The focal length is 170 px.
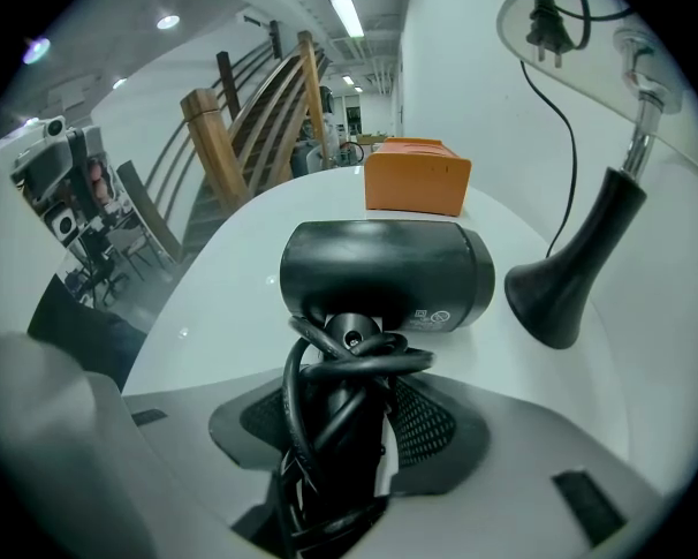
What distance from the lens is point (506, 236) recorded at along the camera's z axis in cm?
19.0

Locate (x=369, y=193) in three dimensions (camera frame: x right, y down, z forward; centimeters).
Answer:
(3.0, -12.9, 24.2)

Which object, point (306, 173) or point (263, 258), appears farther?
point (306, 173)

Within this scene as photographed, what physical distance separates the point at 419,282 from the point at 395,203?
0.651ft

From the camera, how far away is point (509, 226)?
0.673 ft

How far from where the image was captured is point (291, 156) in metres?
1.59

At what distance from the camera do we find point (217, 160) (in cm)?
71.6

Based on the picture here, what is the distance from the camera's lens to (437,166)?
0.18 meters

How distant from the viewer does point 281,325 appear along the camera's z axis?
0.467ft

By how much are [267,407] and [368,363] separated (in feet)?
0.17

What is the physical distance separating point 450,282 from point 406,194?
192 mm

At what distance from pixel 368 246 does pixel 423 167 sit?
0.18 m

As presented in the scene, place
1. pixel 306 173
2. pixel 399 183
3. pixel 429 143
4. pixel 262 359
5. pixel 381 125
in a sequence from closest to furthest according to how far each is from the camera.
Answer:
pixel 262 359, pixel 399 183, pixel 429 143, pixel 306 173, pixel 381 125

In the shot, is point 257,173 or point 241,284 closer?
point 241,284

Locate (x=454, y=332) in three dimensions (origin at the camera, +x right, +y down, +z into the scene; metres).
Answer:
(0.082, 0.041, 0.120)

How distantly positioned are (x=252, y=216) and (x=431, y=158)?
0.32 metres

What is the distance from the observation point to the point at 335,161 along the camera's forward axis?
2489mm

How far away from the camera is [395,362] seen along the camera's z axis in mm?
71

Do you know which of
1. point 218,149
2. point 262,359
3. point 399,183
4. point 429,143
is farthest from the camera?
point 218,149

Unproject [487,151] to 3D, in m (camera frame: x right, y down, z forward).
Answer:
(0.366, -0.338, 0.321)

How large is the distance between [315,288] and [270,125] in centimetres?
183.0

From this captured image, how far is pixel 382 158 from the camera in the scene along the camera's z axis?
7.84 inches

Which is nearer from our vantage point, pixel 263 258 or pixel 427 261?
pixel 427 261
